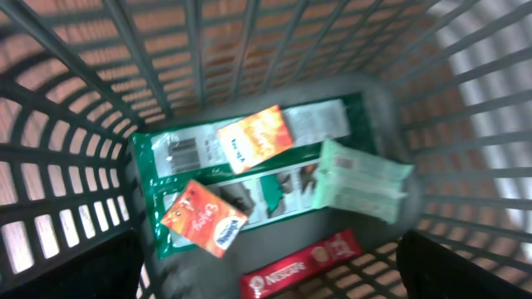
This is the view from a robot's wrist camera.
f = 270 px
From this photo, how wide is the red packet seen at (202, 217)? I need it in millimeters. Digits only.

51

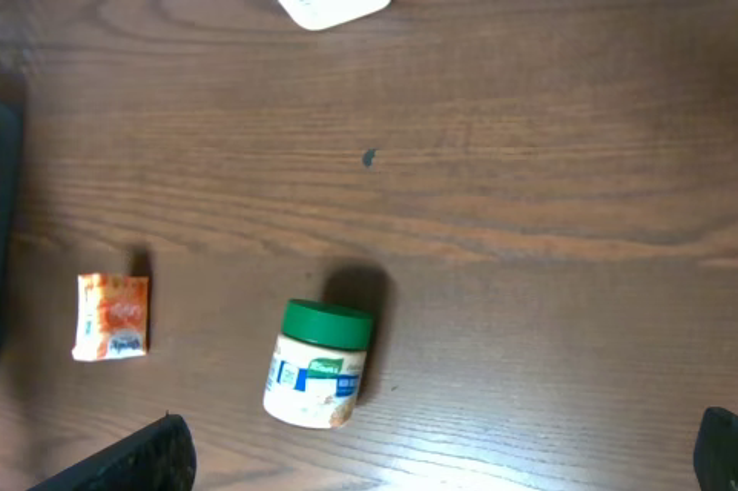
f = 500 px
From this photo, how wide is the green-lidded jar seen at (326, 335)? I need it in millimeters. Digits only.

63

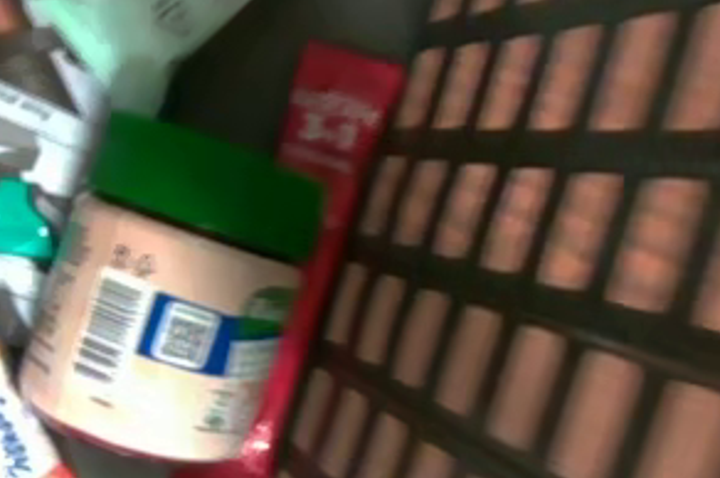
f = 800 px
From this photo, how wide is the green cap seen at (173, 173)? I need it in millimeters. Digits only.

23

